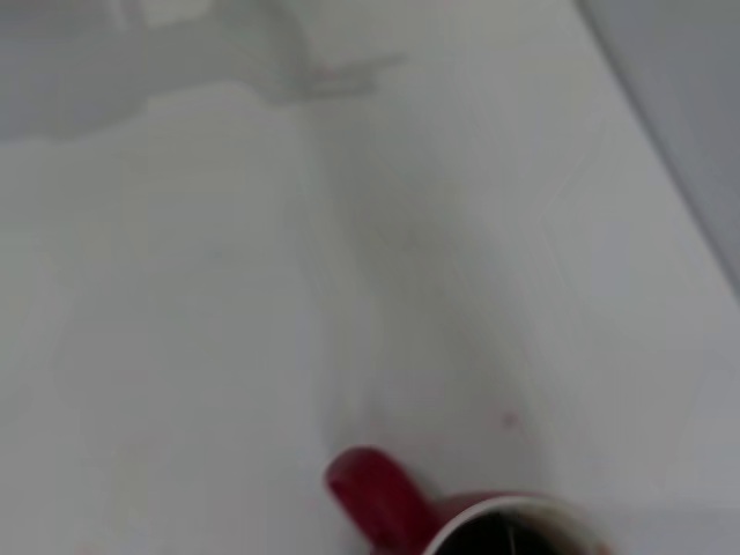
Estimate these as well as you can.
> The surface at x=689, y=512 closer than 19 centimetres to the lens?
No
> Estimate the distance between the camera and the surface at x=379, y=464. Use cm. Roughly is fine. Just the number.
24
> How much more distant from the viewpoint is the surface at x=554, y=332 than the surface at x=72, y=415? Use cm. Roughly is fine. Just the number.
6
> In this picture, how far from the camera is the surface at x=453, y=309? Use cm. Roughly is fine. Just the number.
34
> Please report the distance between the lens and the surface at x=59, y=204. Use cm. Roughly is fine. Just the number.
33
> So how far away from us is the surface at x=405, y=274 in this picture? Use cm. Roughly is fine. Just the number.
34
